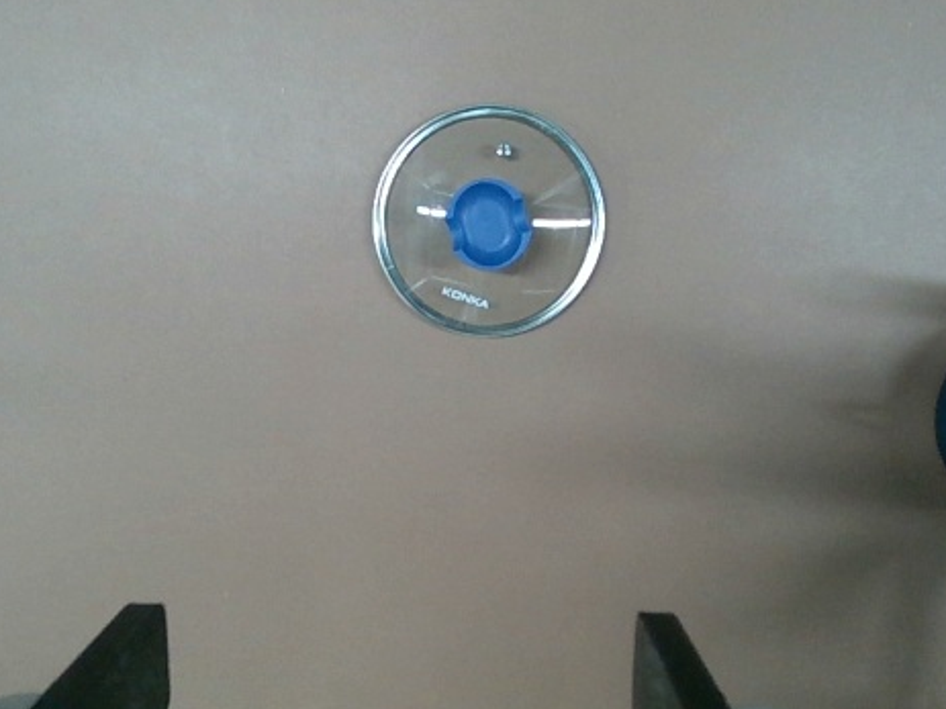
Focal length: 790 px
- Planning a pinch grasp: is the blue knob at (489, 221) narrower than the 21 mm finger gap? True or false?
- False
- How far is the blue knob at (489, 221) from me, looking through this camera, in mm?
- 545 mm
